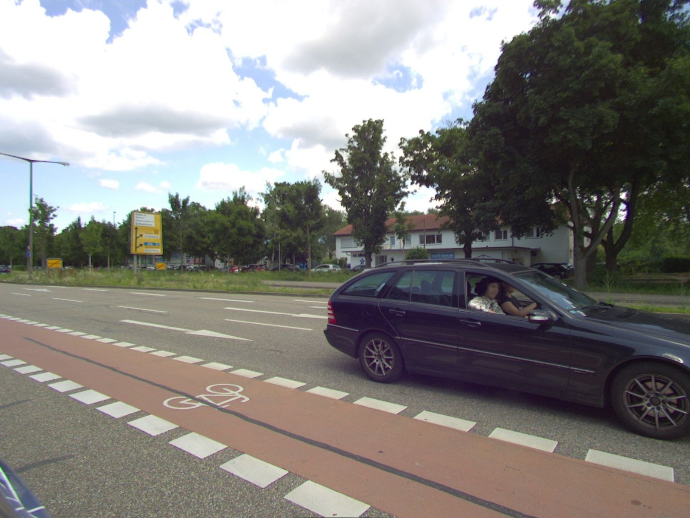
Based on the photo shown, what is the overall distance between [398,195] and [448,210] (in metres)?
6.61

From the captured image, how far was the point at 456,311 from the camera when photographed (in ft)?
16.1

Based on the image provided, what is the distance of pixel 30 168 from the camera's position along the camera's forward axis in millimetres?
35719

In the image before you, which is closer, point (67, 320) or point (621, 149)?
point (67, 320)

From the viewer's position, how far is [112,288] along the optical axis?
80.9 feet

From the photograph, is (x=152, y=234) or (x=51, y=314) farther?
(x=152, y=234)

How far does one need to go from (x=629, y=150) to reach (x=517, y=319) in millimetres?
20474

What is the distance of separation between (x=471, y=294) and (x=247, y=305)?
10411mm

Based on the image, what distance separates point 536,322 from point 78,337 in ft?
28.5

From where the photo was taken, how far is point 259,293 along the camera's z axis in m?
18.6

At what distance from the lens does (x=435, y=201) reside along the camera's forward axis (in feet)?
122

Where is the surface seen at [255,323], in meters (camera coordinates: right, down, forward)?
(-2.14, 1.49, 10.29)

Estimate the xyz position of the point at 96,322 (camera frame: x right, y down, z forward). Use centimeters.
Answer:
(-640, 158, 1106)

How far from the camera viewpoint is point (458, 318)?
4624 mm

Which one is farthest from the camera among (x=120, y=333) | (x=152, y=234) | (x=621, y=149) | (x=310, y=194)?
(x=152, y=234)

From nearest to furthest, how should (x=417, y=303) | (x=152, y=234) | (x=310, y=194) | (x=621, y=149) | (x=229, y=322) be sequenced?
(x=417, y=303) → (x=229, y=322) → (x=621, y=149) → (x=310, y=194) → (x=152, y=234)

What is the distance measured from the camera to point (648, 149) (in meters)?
19.0

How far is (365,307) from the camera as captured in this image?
17.3 ft

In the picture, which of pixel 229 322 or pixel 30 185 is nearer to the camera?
pixel 229 322

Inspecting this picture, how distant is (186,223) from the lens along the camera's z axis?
4858cm

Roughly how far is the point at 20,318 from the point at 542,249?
166 feet

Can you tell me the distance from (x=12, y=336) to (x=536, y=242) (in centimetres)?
5179

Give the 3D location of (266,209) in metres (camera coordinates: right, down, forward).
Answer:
(-12.28, -7.58, 67.19)
